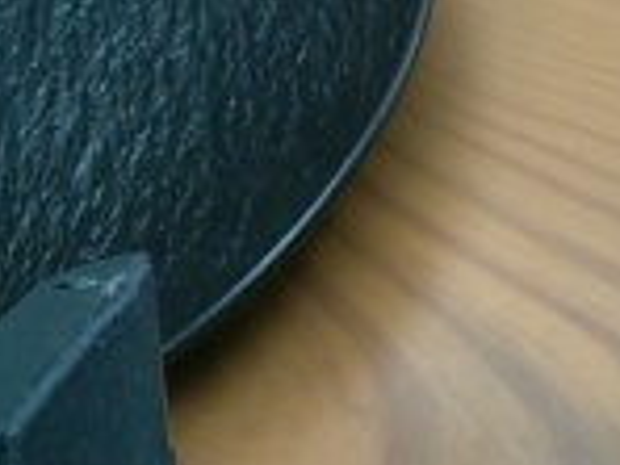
Operator: distance camera the spot at pixel (395, 240)
Measure in m.
Robot: 0.171 metres.
Operator: Between the spot at pixel (123, 232) and the spot at pixel (454, 408), which is nearer the lens?
Robot: The spot at pixel (454, 408).
Operator: Let me check the distance from the spot at pixel (127, 215) to the spot at pixel (395, 240). Measure in m.
Robot: 0.052 metres.
